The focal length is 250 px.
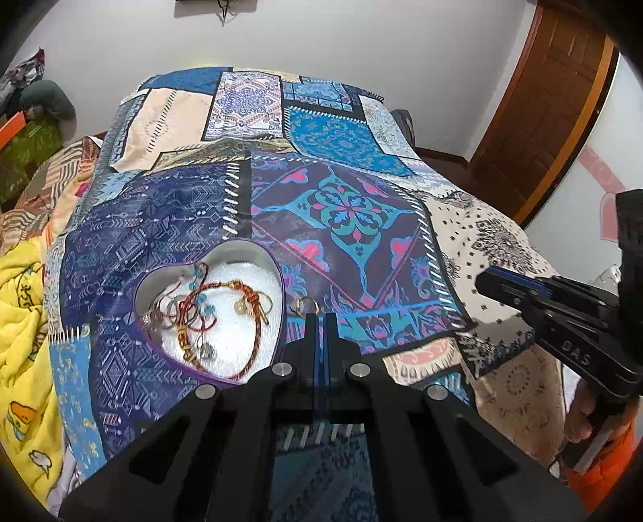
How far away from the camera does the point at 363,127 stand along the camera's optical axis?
0.56 m

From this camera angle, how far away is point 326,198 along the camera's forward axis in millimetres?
234

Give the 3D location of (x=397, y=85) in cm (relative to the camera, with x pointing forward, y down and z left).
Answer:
(123.0, -109.6, -47.3)

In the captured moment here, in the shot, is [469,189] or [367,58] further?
[469,189]

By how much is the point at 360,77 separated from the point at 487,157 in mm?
1244

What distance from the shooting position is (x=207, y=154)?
12.02 inches

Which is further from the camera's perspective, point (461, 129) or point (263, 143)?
point (461, 129)

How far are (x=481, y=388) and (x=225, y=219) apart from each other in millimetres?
270

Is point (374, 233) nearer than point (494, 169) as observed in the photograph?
Yes

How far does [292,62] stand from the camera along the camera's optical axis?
1.00 meters

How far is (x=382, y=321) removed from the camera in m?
0.20

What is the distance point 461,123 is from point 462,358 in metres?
2.05

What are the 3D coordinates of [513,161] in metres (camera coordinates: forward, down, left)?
(1.352, -0.744, -1.453)

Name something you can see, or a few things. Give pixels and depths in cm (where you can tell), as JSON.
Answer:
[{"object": "gold ring", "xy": [307, 303]}, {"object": "patchwork bedspread", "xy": [502, 245], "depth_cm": 24.4}]

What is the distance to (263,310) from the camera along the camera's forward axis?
0.14 metres

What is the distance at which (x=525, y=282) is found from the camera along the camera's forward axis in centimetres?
12.4

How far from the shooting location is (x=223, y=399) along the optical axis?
0.07 m

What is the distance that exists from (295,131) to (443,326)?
0.47 m
